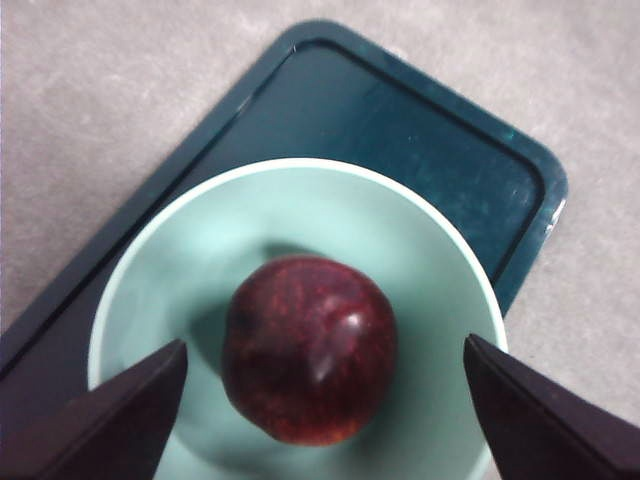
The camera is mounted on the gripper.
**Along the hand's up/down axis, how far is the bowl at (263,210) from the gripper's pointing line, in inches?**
Up by 0.8in

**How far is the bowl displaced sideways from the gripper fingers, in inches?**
Left by 1.0in

